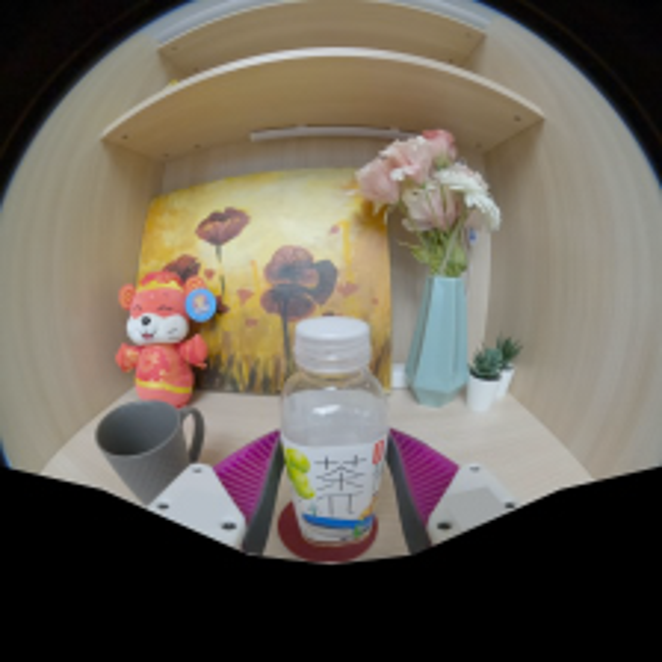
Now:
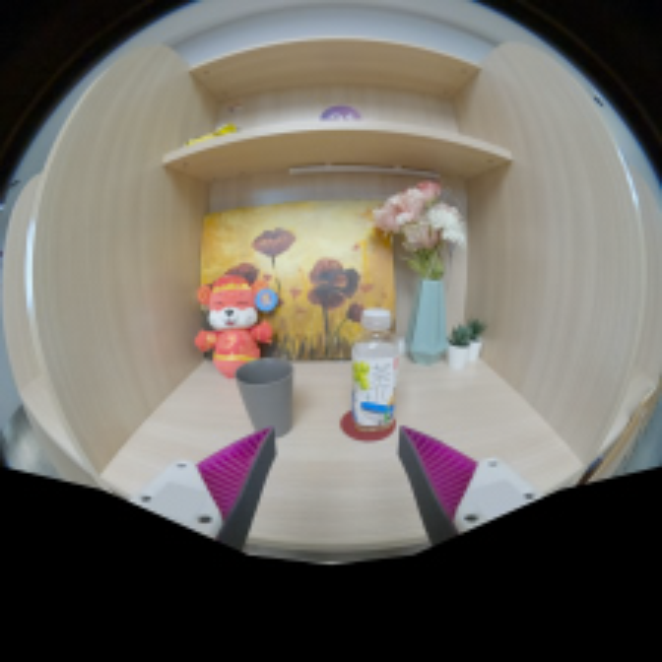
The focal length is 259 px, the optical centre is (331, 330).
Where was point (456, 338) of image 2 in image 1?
[481, 366]
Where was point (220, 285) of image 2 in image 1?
[143, 283]
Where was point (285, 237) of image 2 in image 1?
[236, 219]
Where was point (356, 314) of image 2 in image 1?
hidden
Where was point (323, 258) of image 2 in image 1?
[286, 246]
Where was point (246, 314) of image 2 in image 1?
[169, 325]
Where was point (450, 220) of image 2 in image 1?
[474, 186]
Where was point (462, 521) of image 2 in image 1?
on the gripper
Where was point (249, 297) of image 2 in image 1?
[177, 299]
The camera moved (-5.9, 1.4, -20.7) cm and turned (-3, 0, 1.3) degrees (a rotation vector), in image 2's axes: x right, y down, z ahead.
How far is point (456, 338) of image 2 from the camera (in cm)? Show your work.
In image 1: (481, 366)
Lens distortion: too large to triangulate
Depth ≈ 56.3 cm
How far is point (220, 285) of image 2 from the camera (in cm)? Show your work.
In image 1: (143, 283)
Lens distortion: too large to triangulate
Depth ≈ 53.6 cm
